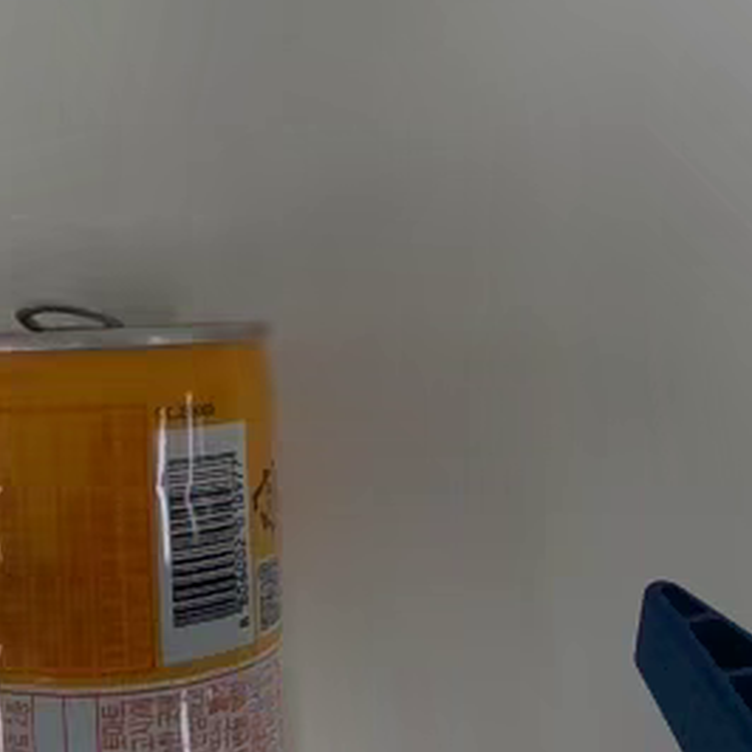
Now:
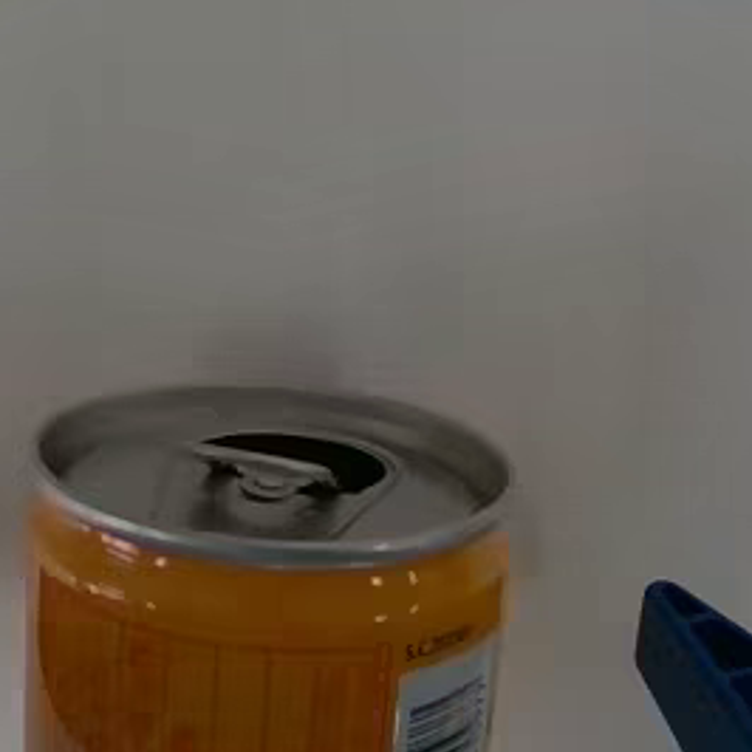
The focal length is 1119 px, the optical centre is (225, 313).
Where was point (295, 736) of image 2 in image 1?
[81, 477]
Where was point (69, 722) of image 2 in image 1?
out of view
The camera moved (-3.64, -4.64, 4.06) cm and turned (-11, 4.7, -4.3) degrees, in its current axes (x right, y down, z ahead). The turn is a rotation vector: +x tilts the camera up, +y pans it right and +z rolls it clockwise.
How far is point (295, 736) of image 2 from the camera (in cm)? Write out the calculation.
In image 1: (81, 477)
Lens distortion: small
Without the rotation = (81, 477) rotated by (11, -4.7, 4.3) degrees = (-16, 247)
Disparity in y = 247 − 736 = -489 px
Pixels from centre = 247 − 313 = -66 px
Depth = (focal length × move down − pixels from centre × move ahead) ÷ disparity = (1119 × (-4.64) − (-66) × 4.06) ÷ (-489) = (-5192.16 − (-267.96)) ÷ (-489) = -4924.2 ÷ (-489) = 10.1 cm
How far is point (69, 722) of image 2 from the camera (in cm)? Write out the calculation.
In image 1: out of view, so can't triangulate
Depth ≈ 10.7 cm
